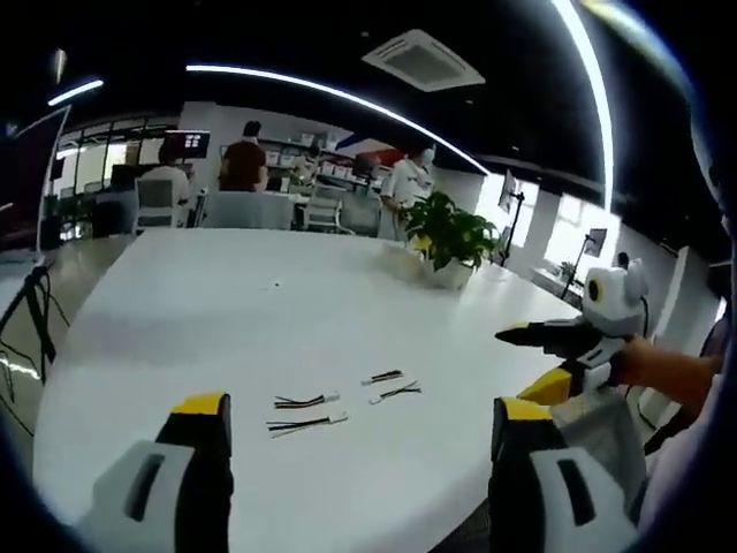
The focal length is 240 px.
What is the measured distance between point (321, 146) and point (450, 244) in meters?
5.66

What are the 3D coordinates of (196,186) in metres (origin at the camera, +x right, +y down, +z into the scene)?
(-3.438, -2.004, 3.710)

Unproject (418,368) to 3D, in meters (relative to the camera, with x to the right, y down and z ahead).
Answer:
(0.091, 0.146, 0.407)

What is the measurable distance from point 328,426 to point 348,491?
9.0 cm

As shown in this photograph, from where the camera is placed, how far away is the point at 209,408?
7.2 cm

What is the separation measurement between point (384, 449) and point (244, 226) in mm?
1211

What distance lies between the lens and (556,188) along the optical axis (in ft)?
13.39

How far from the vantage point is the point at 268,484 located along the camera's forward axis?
0.17 meters

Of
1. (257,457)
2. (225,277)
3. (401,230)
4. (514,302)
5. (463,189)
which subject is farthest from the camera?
(463,189)

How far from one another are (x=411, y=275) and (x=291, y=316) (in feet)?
1.72

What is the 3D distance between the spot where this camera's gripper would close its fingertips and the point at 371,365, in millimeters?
276

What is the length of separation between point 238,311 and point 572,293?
3777 mm

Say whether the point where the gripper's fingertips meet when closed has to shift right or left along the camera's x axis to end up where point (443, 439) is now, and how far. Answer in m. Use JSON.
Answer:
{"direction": "right", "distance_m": 0.106}

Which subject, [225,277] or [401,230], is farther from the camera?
[401,230]

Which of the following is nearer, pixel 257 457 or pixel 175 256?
pixel 257 457

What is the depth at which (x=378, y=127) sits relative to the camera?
5.19 metres

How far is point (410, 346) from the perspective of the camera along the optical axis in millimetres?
468

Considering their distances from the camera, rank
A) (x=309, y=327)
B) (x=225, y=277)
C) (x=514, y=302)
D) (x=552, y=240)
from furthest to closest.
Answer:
(x=552, y=240) > (x=514, y=302) > (x=225, y=277) > (x=309, y=327)

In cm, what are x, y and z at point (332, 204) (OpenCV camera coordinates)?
(-46.7, -108.8, 312.5)

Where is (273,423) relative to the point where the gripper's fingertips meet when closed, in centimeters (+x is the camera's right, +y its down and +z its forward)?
(-10.8, 11.3, 11.5)

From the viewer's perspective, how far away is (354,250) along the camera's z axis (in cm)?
104.1

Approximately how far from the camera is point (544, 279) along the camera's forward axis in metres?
2.95

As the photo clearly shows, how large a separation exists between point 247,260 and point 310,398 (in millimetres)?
520

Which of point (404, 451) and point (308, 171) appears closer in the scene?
point (404, 451)

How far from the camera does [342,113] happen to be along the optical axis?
189.64 inches

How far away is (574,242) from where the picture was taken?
3.85 meters

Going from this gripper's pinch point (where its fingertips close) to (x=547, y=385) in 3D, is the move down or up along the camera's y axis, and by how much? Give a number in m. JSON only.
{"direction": "down", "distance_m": 0.031}
